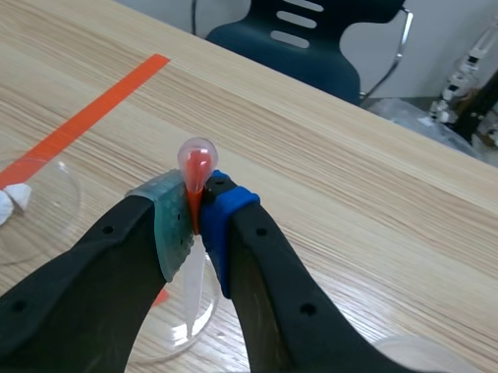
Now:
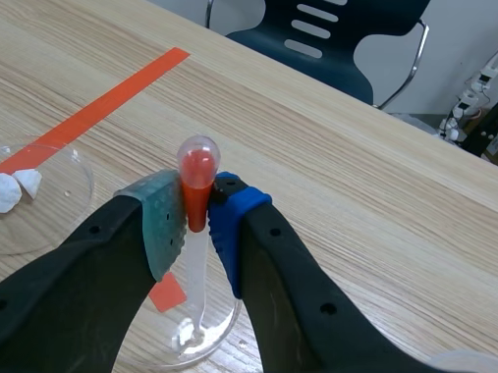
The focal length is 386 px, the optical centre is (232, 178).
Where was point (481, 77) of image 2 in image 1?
[470, 58]
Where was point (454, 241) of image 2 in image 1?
[422, 231]
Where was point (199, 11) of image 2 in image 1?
[184, 7]
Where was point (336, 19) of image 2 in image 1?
[321, 8]
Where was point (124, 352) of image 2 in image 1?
hidden
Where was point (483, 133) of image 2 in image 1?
[473, 113]
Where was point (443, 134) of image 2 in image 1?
[434, 117]
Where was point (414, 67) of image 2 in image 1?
[398, 54]
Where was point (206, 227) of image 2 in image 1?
moved
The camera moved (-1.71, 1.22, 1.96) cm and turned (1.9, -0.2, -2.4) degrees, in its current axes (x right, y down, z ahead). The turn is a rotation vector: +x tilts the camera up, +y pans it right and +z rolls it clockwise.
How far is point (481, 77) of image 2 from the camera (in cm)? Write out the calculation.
Same point in image 1: (470, 58)
Lens distortion: small
With the camera's turn undone = (470, 58) rotated by (-1.9, 0.2, 2.4) degrees = (474, 82)
Shift in x = 474 - 481 = -7 px, too small to triangulate
Depth ≈ 140.1 cm
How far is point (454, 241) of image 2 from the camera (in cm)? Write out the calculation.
Same point in image 1: (422, 231)
Lens distortion: small
With the camera's turn undone = (422, 231) rotated by (-1.9, 0.2, 2.4) degrees = (422, 252)
Shift in x = 422 - 454 = -32 px
Pixels from centre = 422 - 232 = 190 px
Depth = (focal length × move right - pixels from centre × move ahead) / shift = (386 × (-1.71) - 190 × 1.96) / (-32) = (-660.06 - 372.4) / (-32) = -1032.46 / (-32) = 32.3 cm
